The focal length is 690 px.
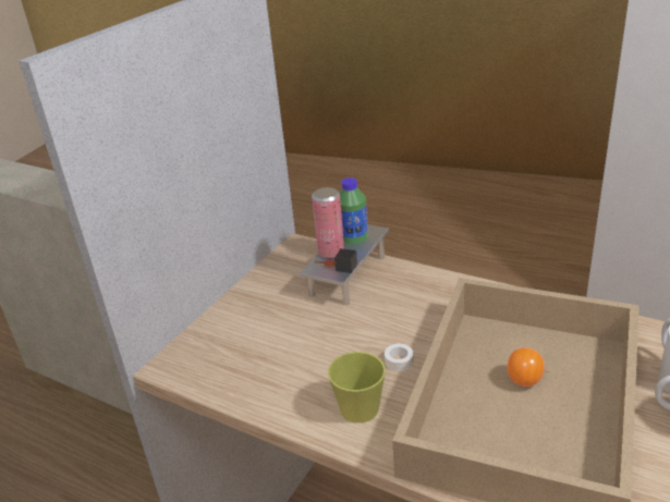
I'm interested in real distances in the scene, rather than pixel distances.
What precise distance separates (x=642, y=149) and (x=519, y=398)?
1.143 meters

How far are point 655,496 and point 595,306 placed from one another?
332 mm

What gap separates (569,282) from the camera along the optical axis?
8.430 feet

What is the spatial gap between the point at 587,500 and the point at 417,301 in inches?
20.86

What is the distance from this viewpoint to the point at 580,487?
33.78 inches

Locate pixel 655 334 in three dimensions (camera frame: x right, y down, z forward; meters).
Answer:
(0.551, 0.144, 1.192)

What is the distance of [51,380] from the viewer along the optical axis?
232.7 cm

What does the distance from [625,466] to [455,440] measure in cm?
24.0

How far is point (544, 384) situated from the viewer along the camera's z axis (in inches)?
43.63

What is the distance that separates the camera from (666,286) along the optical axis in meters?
2.107

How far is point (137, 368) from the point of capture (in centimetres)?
121.2

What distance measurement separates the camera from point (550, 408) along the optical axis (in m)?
1.064

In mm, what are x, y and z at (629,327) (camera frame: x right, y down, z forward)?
(468, 121, 1101)

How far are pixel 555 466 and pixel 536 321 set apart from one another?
309 mm

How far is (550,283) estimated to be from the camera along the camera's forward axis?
8.440 feet

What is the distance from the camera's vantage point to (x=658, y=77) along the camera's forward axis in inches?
71.51

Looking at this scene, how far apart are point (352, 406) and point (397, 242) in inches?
74.28

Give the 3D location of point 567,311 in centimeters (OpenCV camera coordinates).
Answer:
(39.9, 10.5, 118.8)
